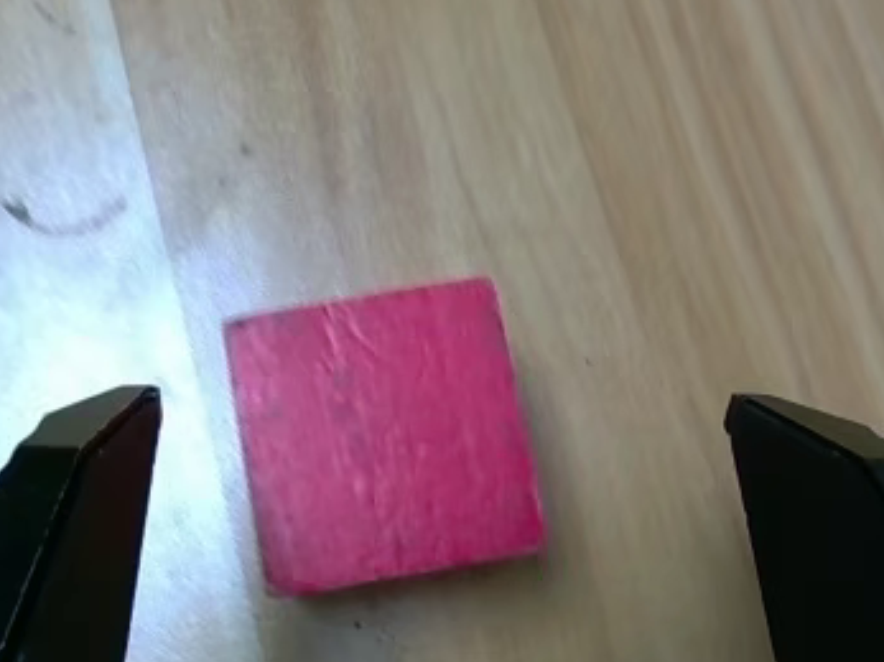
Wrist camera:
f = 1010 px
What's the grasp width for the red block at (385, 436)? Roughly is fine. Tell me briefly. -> Roughly 4 cm.
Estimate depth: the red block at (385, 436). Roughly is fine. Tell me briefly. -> 14 cm, roughly.
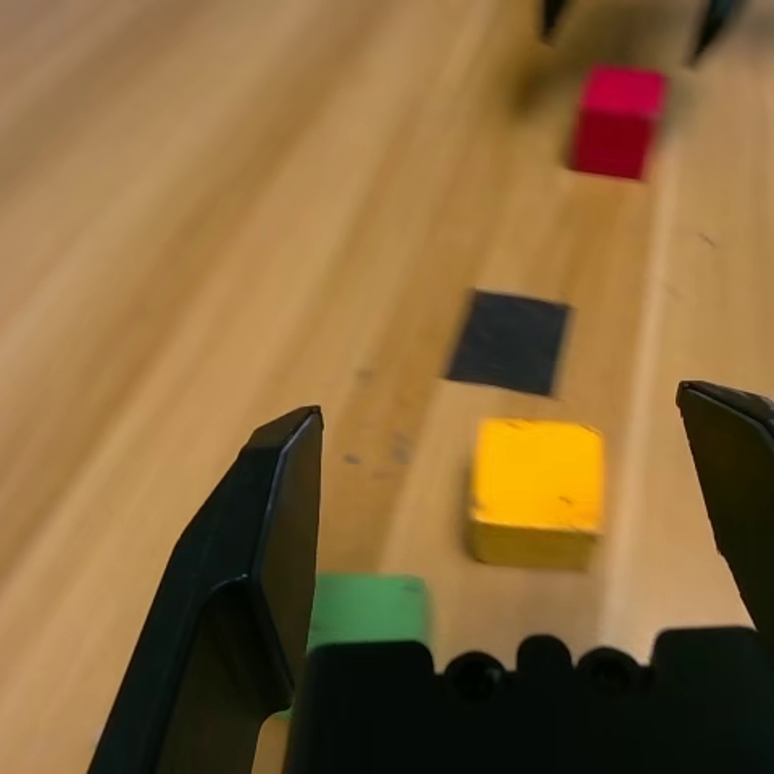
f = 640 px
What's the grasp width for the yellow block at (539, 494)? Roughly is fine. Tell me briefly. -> Roughly 4 cm.
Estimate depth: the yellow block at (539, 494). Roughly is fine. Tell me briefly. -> 21 cm, roughly.
